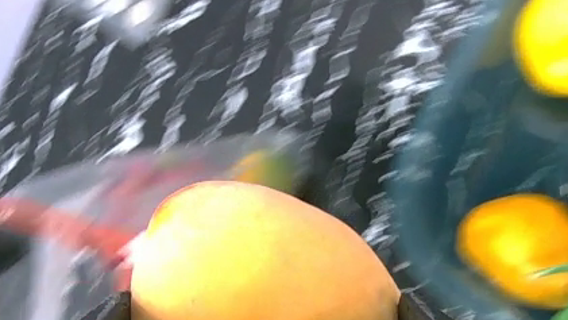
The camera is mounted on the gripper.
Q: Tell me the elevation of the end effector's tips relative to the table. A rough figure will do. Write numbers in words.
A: Twenty-eight centimetres.
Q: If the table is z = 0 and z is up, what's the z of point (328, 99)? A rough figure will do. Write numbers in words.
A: Zero centimetres.
